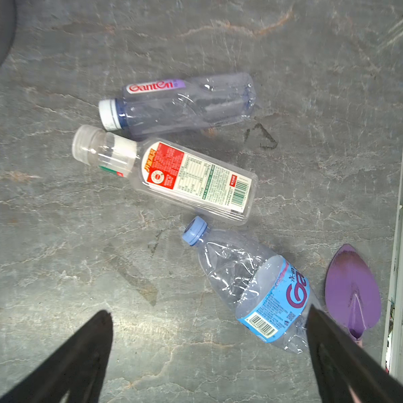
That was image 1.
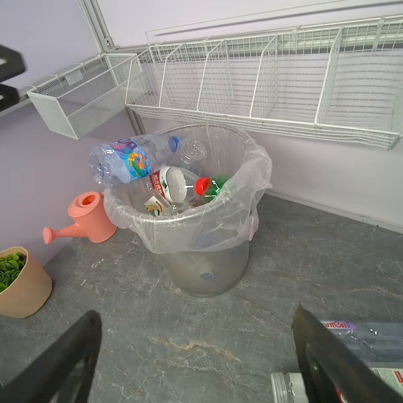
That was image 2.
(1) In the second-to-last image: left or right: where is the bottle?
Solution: Right.
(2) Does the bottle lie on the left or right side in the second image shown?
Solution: Left.
